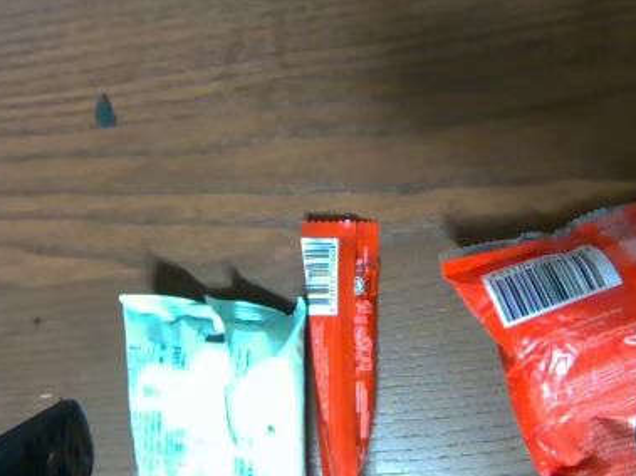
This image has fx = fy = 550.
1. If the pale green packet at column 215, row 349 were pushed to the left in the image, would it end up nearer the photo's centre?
No
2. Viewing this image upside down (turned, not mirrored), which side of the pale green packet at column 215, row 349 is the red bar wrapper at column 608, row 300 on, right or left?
Left
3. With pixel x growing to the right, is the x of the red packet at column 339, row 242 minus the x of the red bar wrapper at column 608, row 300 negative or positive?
Negative
